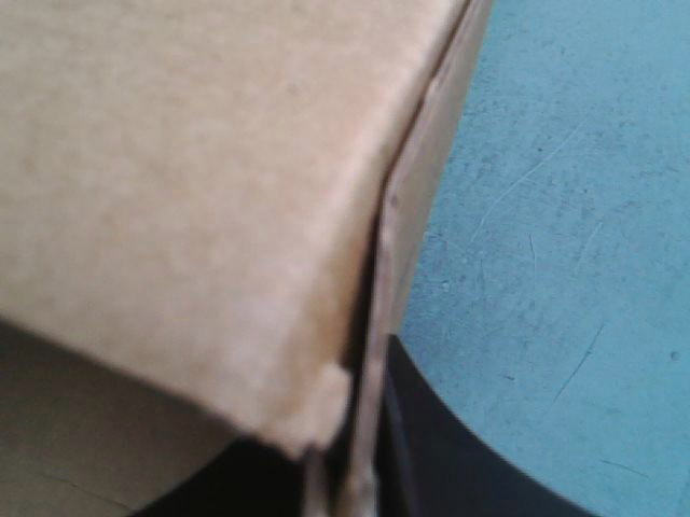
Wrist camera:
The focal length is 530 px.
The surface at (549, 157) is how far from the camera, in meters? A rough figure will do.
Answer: 0.28 meters.
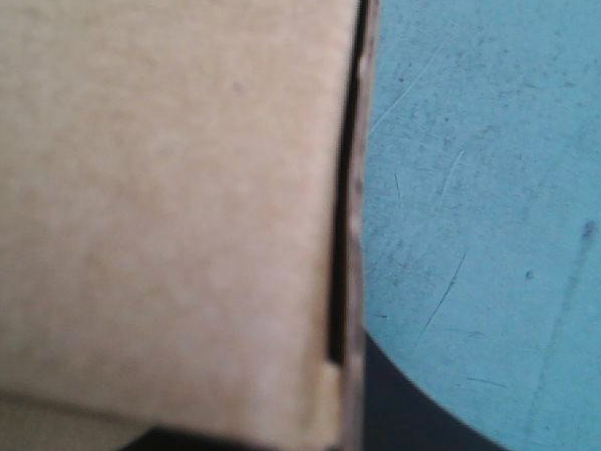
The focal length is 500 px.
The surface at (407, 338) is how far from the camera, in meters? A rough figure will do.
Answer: 0.24 meters.
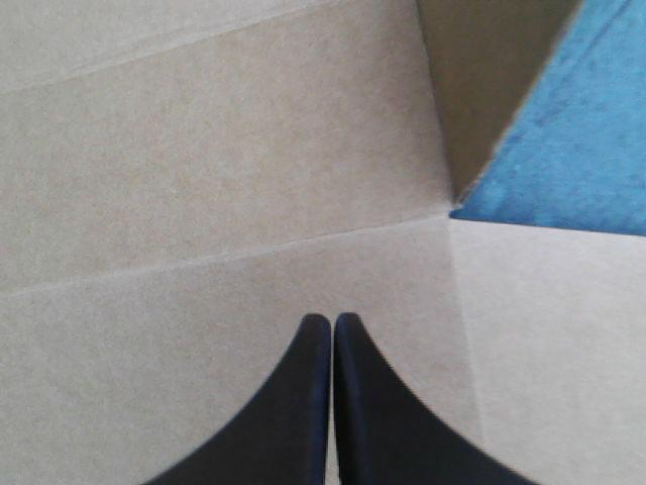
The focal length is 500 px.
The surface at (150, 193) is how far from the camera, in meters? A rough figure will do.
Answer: 0.21 meters.
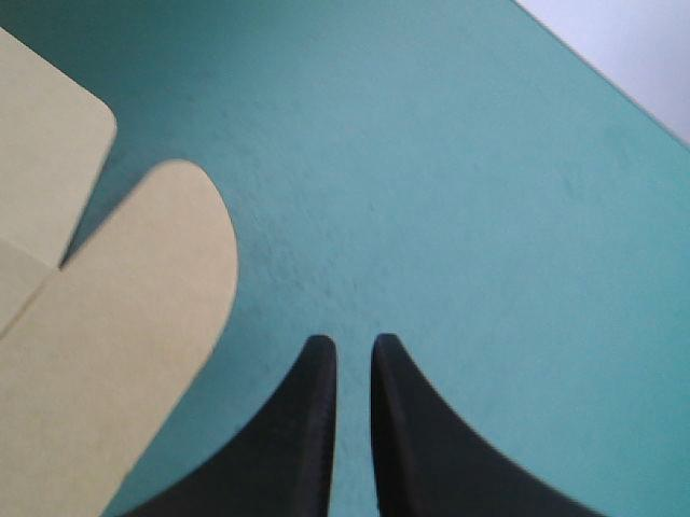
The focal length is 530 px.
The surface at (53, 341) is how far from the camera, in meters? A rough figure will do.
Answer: 0.31 meters.
